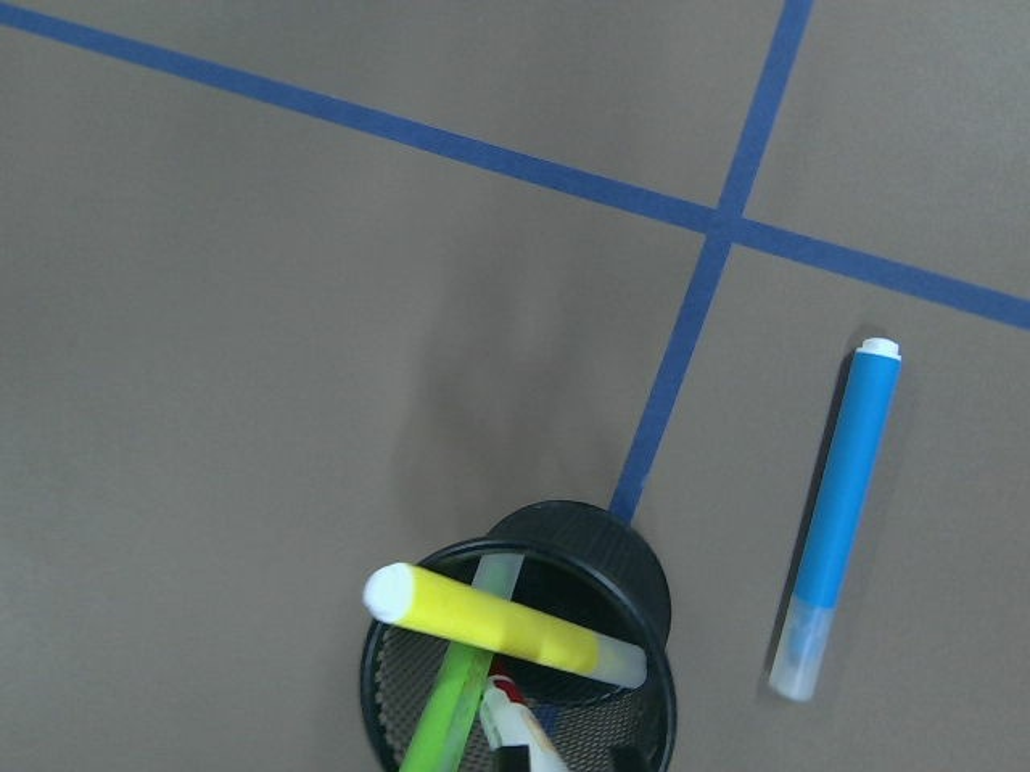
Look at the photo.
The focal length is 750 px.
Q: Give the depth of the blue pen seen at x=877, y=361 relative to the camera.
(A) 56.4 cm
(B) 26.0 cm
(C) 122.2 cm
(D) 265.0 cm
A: (B) 26.0 cm
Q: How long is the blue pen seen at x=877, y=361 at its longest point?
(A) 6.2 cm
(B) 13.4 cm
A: (B) 13.4 cm
